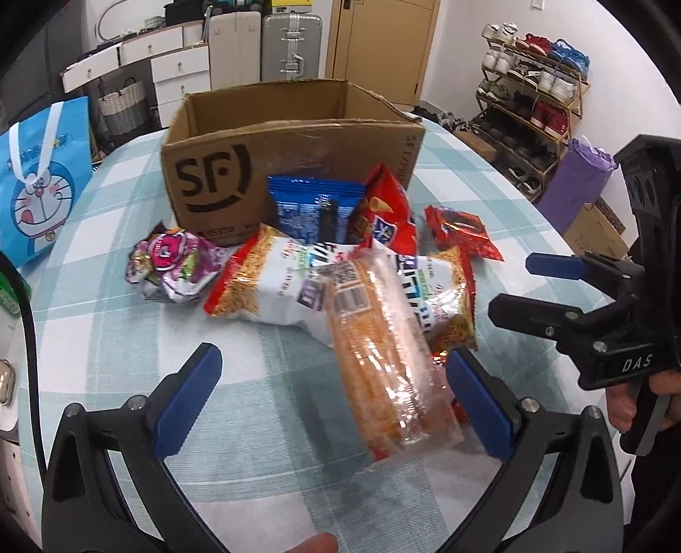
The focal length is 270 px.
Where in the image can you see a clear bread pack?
[384, 358]

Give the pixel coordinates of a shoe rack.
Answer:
(533, 83)

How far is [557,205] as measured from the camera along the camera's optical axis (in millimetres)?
1054

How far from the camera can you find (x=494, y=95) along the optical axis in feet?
3.808

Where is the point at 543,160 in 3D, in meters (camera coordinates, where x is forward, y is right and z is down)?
(1.086, 1.155, -0.640)

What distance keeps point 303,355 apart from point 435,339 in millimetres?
87

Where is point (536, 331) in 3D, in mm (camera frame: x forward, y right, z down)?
(103, 96, 27)

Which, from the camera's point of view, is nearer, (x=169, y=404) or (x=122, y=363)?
(x=169, y=404)

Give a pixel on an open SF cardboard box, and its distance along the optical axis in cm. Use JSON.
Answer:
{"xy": [254, 170], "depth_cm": 17.0}

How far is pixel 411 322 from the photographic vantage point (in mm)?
117

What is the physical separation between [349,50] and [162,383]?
2389 mm

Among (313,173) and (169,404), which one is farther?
(313,173)

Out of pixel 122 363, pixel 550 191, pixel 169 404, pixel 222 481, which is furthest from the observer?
pixel 550 191

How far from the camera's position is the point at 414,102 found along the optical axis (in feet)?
7.011

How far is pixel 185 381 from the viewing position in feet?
0.244

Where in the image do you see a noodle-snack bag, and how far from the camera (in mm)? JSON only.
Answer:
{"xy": [271, 284], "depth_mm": 151}

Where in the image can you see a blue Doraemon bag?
(36, 170)

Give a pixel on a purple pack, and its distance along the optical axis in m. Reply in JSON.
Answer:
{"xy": [175, 266], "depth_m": 0.150}

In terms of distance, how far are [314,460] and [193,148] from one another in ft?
0.675

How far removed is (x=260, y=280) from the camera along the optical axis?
0.499ft

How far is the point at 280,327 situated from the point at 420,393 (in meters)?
0.111

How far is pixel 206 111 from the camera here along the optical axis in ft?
0.767

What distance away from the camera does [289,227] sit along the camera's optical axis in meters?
0.191
